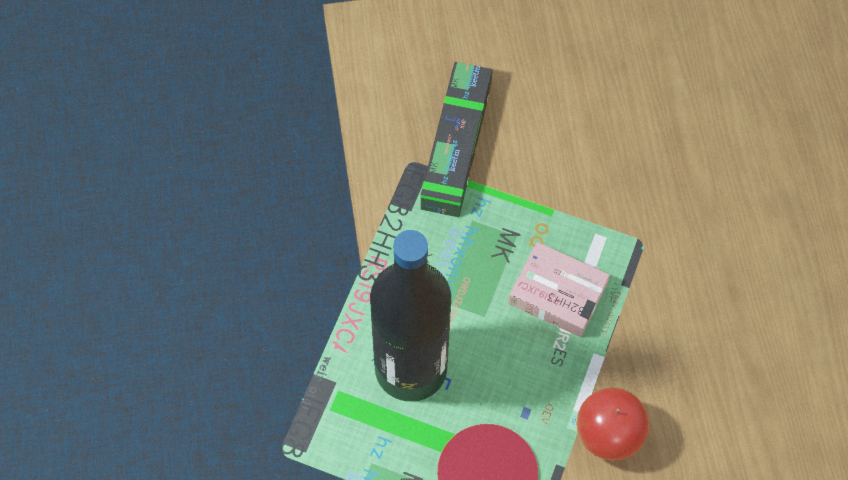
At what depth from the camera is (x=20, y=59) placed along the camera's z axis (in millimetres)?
2476

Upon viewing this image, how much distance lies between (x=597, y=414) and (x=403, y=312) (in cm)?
24.6

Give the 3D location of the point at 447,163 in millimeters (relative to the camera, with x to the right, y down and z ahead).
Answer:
(25, -83, 1628)

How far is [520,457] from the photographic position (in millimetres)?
1524

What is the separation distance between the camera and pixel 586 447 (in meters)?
1.50

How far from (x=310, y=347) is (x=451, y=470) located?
0.78 metres

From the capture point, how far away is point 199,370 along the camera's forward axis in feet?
7.38

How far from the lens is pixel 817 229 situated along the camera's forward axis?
5.379 ft

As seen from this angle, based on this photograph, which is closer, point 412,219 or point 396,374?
point 396,374

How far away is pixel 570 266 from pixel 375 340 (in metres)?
0.25

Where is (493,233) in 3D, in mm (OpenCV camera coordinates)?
(75, -7, 1635)

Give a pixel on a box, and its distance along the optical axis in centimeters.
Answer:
[456, 140], 164.1 centimeters

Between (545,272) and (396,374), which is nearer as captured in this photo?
(396,374)

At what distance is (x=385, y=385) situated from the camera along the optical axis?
5.046 ft

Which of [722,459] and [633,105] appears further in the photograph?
[633,105]

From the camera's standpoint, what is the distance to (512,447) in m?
1.53

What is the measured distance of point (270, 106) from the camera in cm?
244.2

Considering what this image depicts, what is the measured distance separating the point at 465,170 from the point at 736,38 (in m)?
0.37
